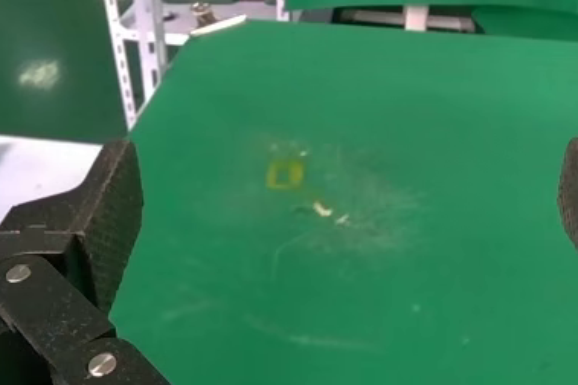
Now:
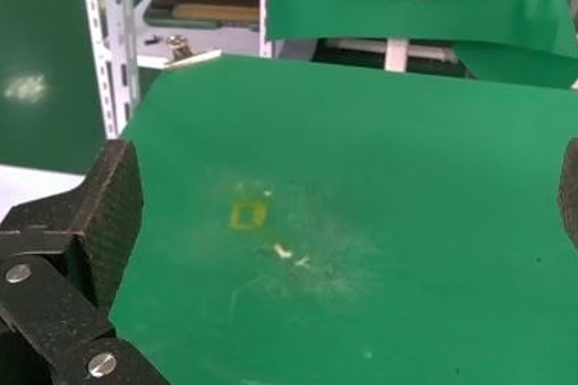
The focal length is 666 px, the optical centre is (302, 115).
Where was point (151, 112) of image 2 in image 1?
[179, 78]
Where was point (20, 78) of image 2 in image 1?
[37, 61]
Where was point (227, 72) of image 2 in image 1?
[254, 36]
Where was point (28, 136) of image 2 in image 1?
[48, 118]
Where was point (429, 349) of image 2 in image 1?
[477, 301]
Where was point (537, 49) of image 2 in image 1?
[561, 10]
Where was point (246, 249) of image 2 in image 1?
[285, 208]
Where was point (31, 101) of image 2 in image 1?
[49, 83]
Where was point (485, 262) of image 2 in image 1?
[529, 215]
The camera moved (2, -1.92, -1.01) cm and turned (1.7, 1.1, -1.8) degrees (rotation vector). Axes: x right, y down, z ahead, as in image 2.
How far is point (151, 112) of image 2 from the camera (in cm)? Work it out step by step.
In image 1: (179, 78)
Lens distortion: small
Without the rotation = (179, 78) rotated by (-1.7, -1.1, 1.8) degrees = (167, 94)
Shift in y = 94 - 112 = -18 px
Pixels from centre = 94 - 115 = -21 px
Depth = (focal length · move down - pixels from centre · move ahead) / shift = (666 · (-1.92) - (-21) · (-1.01)) / (-18) = (-1278.72 - 21.21) / (-18) = -1299.93 / (-18) = 72.2 cm
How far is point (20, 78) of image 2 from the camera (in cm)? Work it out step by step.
In image 1: (37, 61)
Lens distortion: small
Without the rotation = (37, 61) rotated by (-1.7, -1.1, 1.8) degrees = (24, 72)
Shift in y = 72 - 78 = -6 px, too small to triangulate
Depth by eye ≈ 215.1 cm
